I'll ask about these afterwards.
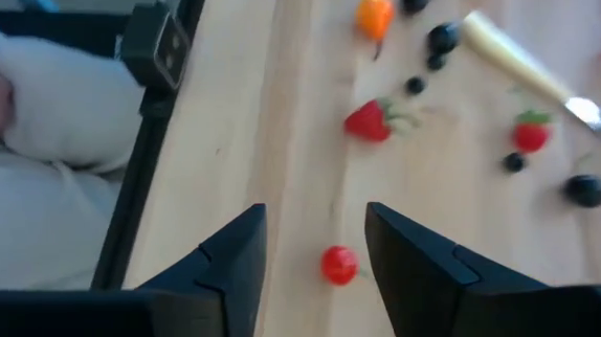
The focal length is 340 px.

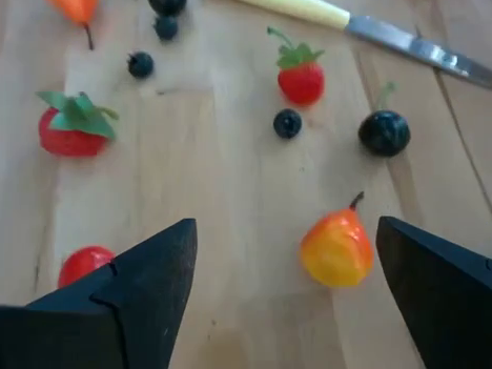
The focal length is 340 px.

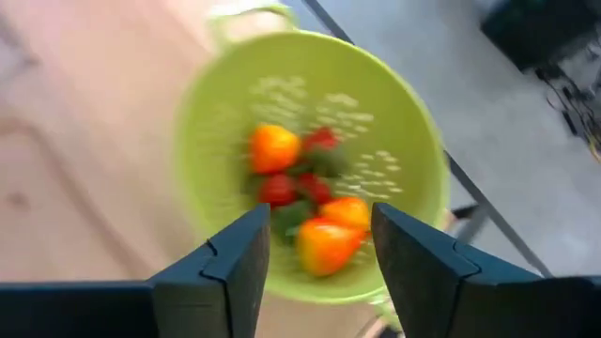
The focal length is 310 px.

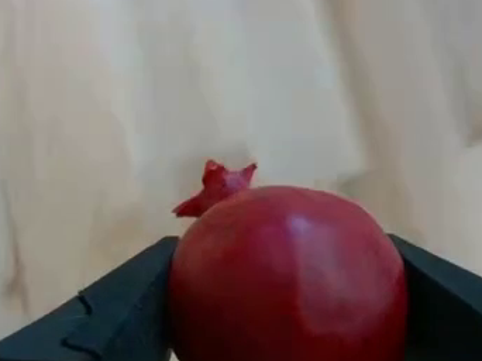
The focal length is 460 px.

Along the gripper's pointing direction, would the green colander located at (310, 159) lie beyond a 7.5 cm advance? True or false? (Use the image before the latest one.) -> true
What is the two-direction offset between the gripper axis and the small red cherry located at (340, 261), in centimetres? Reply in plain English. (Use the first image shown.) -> The horizontal and vertical correction to target the small red cherry located at (340, 261) is 2.2 cm right and 8.0 cm down.
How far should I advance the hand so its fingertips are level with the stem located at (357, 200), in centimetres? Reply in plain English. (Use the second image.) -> The along-axis distance from the fingertips to the stem located at (357, 200) works out to 6.4 cm.
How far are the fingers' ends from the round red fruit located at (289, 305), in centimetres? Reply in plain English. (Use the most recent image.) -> The Euclidean distance from the gripper fingertips to the round red fruit located at (289, 305) is 3.4 cm.
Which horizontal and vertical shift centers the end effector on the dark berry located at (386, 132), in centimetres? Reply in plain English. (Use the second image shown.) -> Before approaching the dark berry located at (386, 132), the arm must first move 5.0 cm right and 1.8 cm up.
